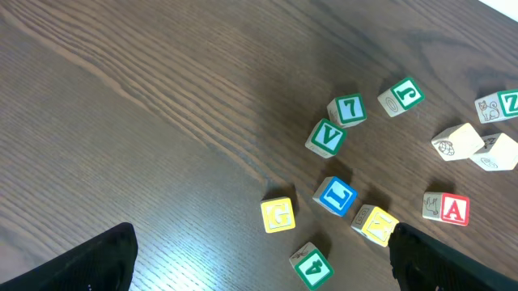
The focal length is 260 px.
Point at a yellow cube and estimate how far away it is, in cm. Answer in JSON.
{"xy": [276, 207], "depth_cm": 26.3}
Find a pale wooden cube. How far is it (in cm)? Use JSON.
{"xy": [495, 157], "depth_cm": 28.0}
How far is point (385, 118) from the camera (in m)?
0.312
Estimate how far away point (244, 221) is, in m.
0.288
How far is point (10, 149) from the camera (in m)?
0.291
